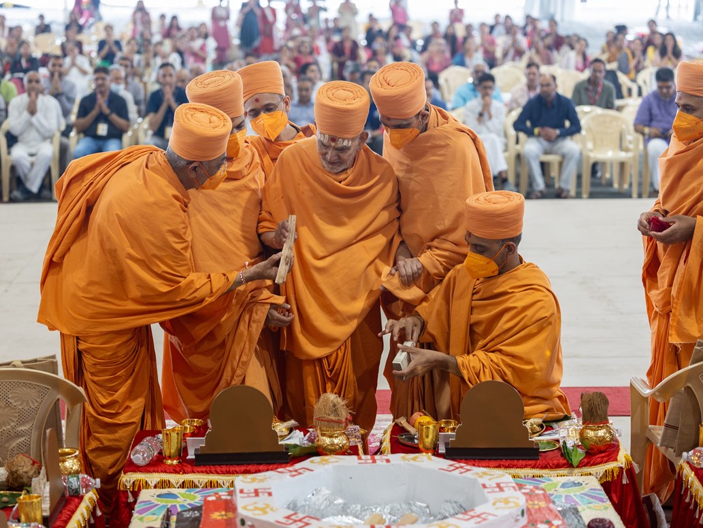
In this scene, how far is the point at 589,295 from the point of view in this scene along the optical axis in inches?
340

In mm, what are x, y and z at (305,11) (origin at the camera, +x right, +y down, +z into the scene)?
(-992, -5392, 21588)

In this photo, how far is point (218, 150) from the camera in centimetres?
426

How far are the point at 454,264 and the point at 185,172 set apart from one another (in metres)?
1.30

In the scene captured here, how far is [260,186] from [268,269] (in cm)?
56

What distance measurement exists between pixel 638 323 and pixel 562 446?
412 centimetres

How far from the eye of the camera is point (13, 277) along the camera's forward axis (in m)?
9.26

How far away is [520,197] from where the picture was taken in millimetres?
4316

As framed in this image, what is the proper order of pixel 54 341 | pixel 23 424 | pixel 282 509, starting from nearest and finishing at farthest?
pixel 282 509
pixel 23 424
pixel 54 341

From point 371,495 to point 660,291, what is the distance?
1984mm

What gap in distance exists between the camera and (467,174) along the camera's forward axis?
470cm

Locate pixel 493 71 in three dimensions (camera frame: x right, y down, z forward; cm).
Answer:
(230, -313, 1643)

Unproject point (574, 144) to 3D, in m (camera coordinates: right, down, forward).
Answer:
(2.74, -1.48, 12.48)

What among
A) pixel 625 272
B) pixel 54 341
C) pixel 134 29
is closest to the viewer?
pixel 54 341

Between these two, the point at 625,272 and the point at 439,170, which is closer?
the point at 439,170

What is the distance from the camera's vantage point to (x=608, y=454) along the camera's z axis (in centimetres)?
401

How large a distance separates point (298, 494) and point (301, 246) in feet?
4.92

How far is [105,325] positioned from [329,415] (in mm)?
1060

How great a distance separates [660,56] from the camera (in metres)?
16.7

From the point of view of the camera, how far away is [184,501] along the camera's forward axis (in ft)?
11.9

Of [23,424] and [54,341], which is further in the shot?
[54,341]

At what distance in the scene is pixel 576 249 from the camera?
10.2m

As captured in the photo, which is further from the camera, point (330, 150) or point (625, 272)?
point (625, 272)
